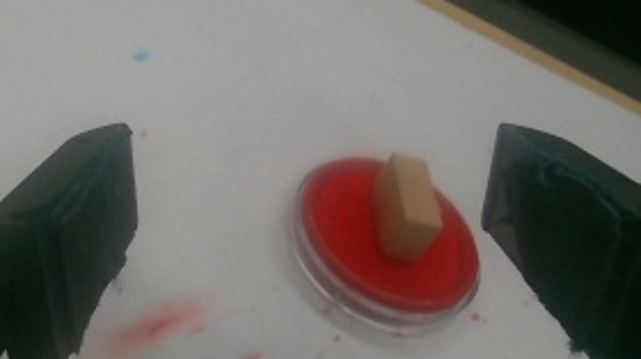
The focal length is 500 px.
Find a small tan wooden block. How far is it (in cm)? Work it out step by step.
Position in the image: (406, 202)
Endpoints: (402, 155), (411, 258)
Span in pixels = sqrt((411 - 402)**2 + (258 - 155)**2) = 103 px
Actual span ~ 3.9 cm
Distance from the camera = focal length * actual span / span in pixels = 500 * 3.9 / 103 = 18.9 cm
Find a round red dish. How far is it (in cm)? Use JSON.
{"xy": [429, 284], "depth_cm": 18.5}
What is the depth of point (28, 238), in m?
0.063
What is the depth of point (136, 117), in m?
0.228
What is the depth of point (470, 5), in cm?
165.0
